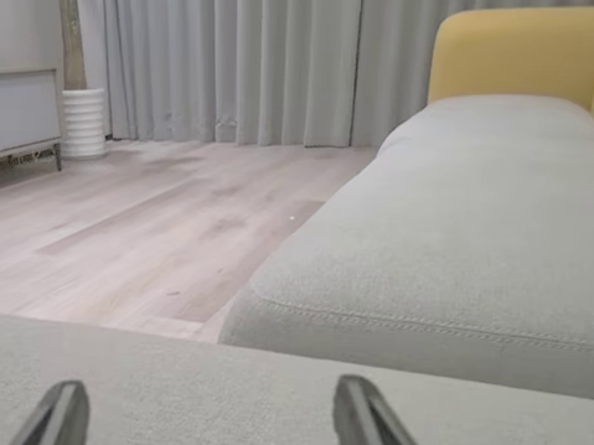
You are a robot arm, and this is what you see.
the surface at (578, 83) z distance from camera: 2.62 m
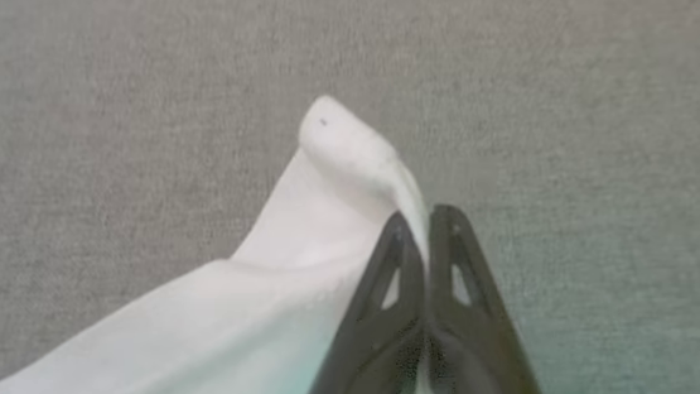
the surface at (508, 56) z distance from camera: 0.18 m
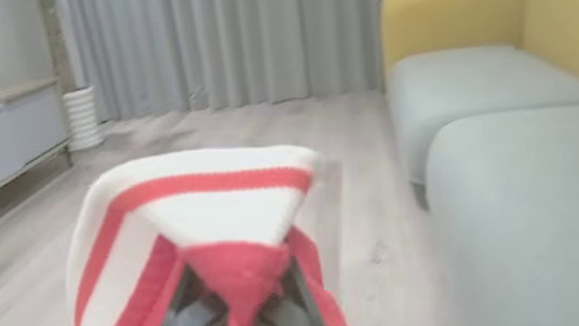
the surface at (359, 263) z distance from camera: 1.53 m
